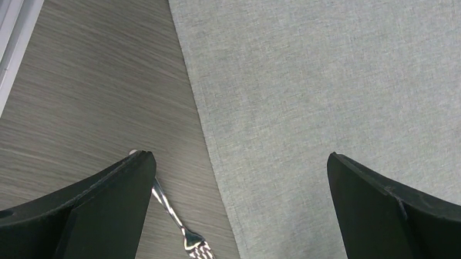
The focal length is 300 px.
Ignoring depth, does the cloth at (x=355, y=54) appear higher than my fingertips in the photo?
yes

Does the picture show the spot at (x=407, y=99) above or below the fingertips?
above

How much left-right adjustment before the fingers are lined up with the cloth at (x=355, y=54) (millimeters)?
right by 131 mm

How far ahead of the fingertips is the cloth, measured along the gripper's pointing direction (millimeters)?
202 mm

